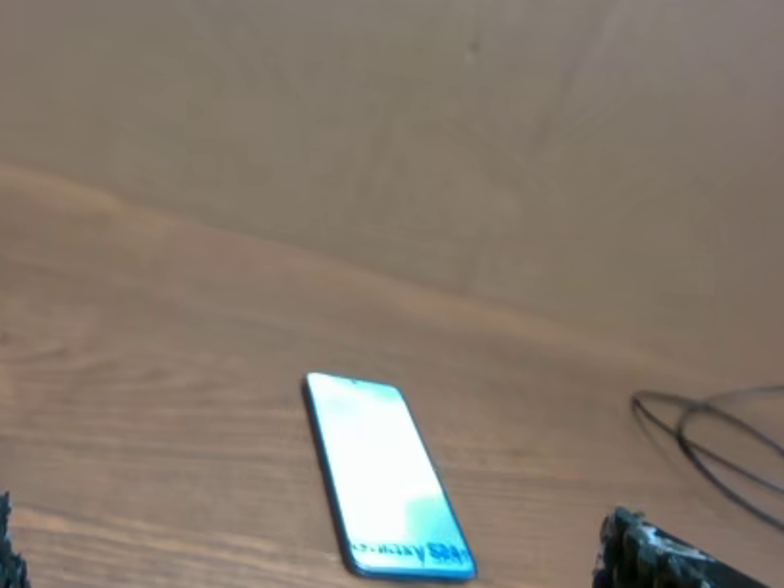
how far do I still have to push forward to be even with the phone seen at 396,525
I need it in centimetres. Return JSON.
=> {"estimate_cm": 18.9}
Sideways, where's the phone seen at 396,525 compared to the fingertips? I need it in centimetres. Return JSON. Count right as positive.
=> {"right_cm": 4.8}
